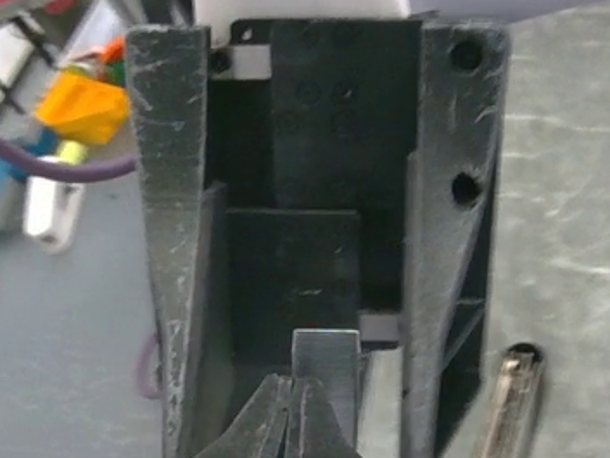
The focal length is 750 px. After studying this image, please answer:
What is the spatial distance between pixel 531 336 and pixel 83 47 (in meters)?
0.841

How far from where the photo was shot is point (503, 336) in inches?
19.38

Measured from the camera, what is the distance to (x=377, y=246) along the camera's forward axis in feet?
0.706

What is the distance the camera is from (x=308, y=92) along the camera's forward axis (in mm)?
203

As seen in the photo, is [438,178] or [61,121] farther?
[61,121]

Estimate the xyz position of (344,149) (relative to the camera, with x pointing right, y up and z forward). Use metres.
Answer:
(0.011, 0.021, 0.207)

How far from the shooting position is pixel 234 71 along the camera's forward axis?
208 millimetres

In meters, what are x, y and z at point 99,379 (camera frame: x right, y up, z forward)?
(-0.173, -0.127, 0.627)

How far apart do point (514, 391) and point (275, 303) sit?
265 mm

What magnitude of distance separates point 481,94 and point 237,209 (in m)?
0.072

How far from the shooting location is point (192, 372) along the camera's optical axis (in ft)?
0.552

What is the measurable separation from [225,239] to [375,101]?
0.055 metres

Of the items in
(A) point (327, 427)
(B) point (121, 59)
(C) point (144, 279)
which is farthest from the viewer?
(B) point (121, 59)

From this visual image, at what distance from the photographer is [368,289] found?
219 millimetres

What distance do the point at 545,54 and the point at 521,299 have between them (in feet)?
0.905

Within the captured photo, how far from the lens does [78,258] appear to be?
2.521 feet

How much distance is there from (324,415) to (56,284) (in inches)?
27.05

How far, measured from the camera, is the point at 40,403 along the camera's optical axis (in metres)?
0.639

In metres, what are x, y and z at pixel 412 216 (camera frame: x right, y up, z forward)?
(0.026, 0.003, 0.181)

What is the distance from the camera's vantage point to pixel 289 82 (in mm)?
203

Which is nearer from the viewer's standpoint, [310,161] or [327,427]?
[327,427]

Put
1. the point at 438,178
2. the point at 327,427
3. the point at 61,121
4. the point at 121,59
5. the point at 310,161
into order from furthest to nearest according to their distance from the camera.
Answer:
the point at 121,59, the point at 61,121, the point at 310,161, the point at 438,178, the point at 327,427
